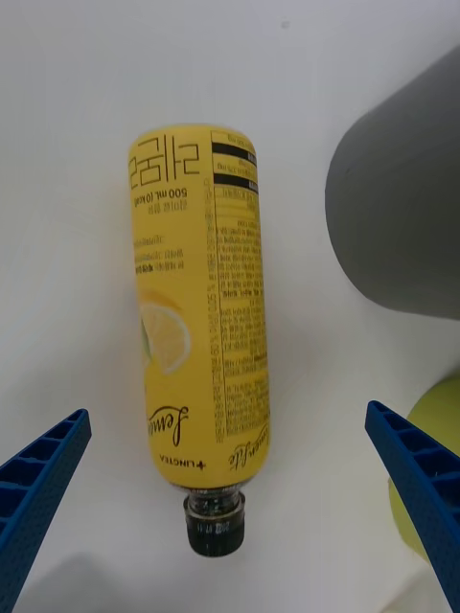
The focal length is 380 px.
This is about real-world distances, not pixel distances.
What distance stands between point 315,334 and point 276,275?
0.167 feet

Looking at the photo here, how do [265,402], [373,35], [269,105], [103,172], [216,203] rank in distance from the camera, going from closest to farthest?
1. [216,203]
2. [265,402]
3. [103,172]
4. [269,105]
5. [373,35]

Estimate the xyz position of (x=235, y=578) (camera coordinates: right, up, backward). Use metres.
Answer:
(0.004, -0.174, -0.238)

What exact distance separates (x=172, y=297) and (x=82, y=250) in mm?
70

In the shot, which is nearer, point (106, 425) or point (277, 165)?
point (106, 425)

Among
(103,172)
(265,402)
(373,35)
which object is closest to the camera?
(265,402)

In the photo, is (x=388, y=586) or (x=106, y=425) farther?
(x=388, y=586)

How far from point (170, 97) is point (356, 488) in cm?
29.4

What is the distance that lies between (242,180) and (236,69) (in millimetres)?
113

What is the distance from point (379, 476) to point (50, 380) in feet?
0.808

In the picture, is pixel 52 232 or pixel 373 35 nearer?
pixel 52 232

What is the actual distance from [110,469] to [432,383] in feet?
0.843

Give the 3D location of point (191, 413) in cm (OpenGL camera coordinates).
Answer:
(-1.6, -4.6, -16.3)

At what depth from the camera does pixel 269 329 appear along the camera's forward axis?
24.5cm

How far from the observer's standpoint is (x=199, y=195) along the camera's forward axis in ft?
0.523

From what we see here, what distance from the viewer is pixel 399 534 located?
0.296m

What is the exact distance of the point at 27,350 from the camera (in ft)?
0.619

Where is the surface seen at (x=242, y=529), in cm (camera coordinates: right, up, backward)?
(0.7, -11.4, -19.2)

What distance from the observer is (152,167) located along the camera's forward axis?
0.532 feet

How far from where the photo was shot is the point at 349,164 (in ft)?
0.788

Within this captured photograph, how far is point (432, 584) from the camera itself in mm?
312

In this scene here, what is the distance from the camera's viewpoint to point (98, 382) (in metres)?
0.203

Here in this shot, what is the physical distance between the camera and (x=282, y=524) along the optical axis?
25.1 centimetres
